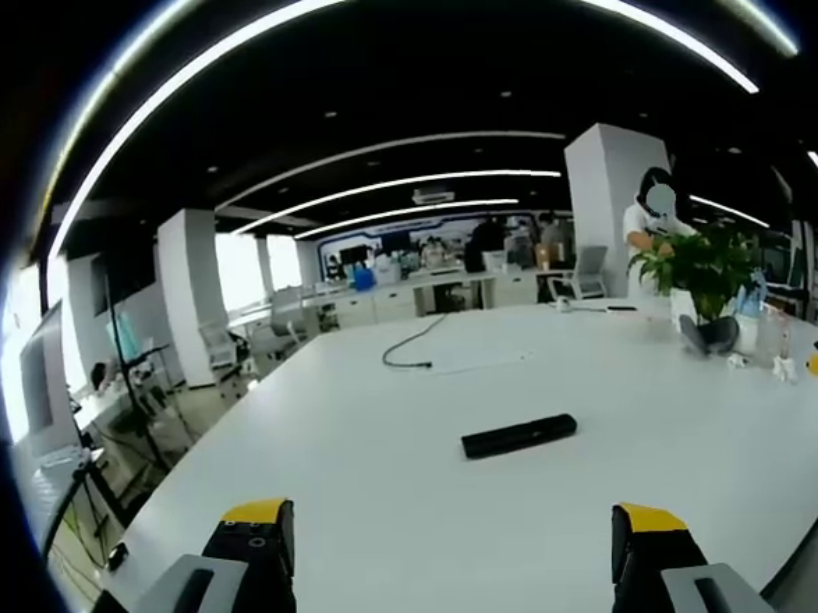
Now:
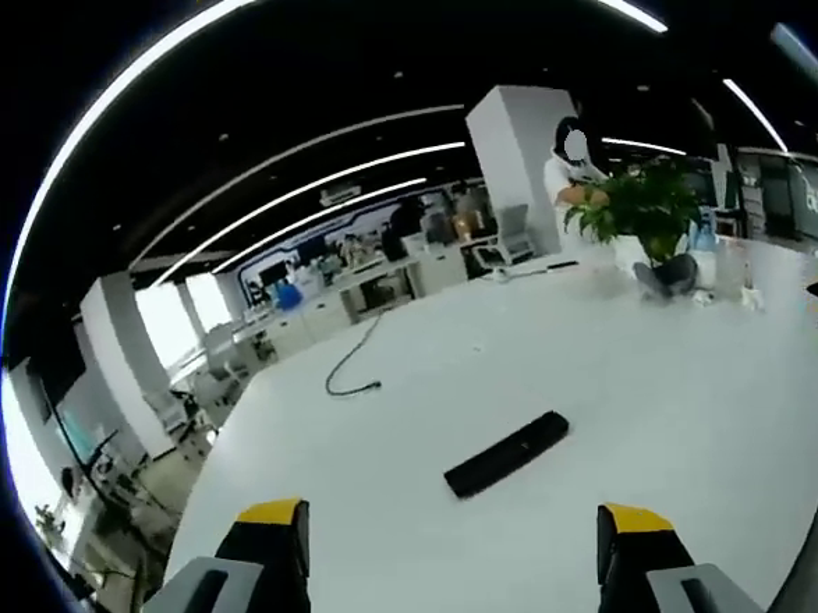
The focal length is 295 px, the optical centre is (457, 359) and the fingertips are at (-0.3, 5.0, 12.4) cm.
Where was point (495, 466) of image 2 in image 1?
[507, 441]
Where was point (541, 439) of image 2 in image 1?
[551, 432]
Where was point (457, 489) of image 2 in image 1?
[469, 451]
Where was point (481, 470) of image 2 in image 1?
[494, 441]
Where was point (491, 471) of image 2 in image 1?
[502, 444]
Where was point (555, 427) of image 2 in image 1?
[565, 425]
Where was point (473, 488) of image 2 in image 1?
[483, 453]
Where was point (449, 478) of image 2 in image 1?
[465, 441]
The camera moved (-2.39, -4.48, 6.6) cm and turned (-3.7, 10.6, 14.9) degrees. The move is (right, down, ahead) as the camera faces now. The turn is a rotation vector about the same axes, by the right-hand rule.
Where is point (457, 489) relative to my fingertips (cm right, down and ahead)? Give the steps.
In image 1: (469, 451)
Lens distortion: too large to triangulate
Depth by eye ≈ 28.0 cm
Right of the camera ≈ 0.0 cm
Down from the camera ≈ 13.2 cm
Offset = (right, down, depth) − fingertips = (0.0, 13.2, 28.0) − (-0.3, 5.0, 12.4) = (0.3, 8.2, 15.6) cm
Between the fingers? no
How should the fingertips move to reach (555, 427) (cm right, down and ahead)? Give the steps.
In image 1: (565, 425)
Lens distortion: small
Corrected for the turn = (565, 425) rotated by (3.7, -10.6, -14.9) degrees = (516, 381)
Shift in y = 381 − 427 = -46 px
Pixels from centre = 381 − 359 = 22 px
Depth = (focal length × move down − pixels from centre × move ahead) ÷ shift = (295 × (-4.48) − 22 × 6.6) ÷ (-46) = (-1321.6 − 145.2) ÷ (-46) = -1466.8 ÷ (-46) = 31.9 cm
Right of the camera ≈ 11.3 cm
Down from the camera ≈ 7.7 cm
Offset = (right, down, depth) − fingertips = (11.3, 7.7, 31.9) − (-0.3, 5.0, 12.4) = (11.6, 2.7, 19.5) cm
Between the fingers? no
